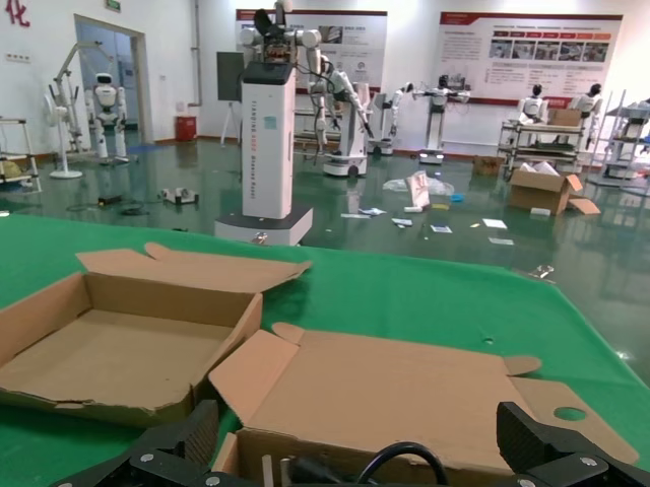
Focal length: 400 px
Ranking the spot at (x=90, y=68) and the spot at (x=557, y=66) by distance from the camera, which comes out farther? spot at (x=557, y=66)
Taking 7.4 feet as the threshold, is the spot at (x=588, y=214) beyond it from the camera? yes
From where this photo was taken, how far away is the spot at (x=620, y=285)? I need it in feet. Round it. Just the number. 9
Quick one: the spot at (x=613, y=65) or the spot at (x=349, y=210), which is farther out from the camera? spot at (x=613, y=65)
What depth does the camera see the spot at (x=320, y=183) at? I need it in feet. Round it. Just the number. 17
